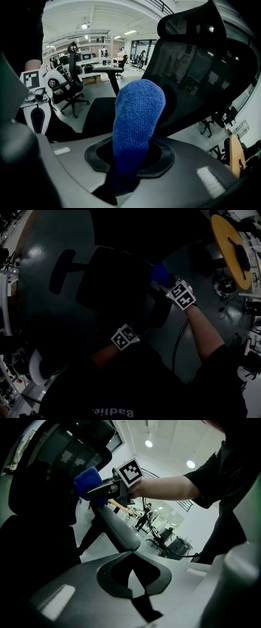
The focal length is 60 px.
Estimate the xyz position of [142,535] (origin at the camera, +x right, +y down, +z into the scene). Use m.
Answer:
(0.570, 0.671, 3.094)

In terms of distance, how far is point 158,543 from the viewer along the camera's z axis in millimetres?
3068

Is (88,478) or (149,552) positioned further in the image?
(149,552)

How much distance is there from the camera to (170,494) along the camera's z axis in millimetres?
188

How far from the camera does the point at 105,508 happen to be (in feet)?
0.714

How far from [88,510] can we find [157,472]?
4.809 m

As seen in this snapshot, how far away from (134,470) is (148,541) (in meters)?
2.962

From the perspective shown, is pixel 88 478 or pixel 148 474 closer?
pixel 88 478

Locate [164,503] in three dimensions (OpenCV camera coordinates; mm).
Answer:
(2256, -1281, 3818)

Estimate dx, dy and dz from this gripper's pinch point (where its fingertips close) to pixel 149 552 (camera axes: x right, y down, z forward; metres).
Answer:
(0.614, 0.990, 1.849)

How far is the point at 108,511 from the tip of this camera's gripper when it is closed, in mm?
166

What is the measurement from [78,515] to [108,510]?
1.629 metres

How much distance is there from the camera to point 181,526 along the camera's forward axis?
3160 mm

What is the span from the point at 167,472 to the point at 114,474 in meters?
5.294

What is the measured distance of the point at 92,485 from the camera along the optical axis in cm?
15.9

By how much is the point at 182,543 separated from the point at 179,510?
2.770 m

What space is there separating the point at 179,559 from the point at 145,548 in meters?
1.149

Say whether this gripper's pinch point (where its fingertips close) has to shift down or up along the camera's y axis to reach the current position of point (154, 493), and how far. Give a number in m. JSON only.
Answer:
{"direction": "up", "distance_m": 0.157}

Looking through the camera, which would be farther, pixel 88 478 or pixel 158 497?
pixel 158 497

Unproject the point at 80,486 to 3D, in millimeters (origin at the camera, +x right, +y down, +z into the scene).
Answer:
(-160, -114, 146)

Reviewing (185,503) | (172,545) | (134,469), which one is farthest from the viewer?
(185,503)

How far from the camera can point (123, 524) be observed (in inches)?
7.82

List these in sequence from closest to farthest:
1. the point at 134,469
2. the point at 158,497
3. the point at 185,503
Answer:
the point at 134,469 → the point at 158,497 → the point at 185,503

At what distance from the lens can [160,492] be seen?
19.1 cm

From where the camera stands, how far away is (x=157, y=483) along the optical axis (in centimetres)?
18.1

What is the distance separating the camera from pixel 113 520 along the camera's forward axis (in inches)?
6.96

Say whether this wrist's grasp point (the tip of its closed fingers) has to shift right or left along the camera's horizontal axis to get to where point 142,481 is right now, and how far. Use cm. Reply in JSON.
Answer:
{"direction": "right", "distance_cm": 3.0}
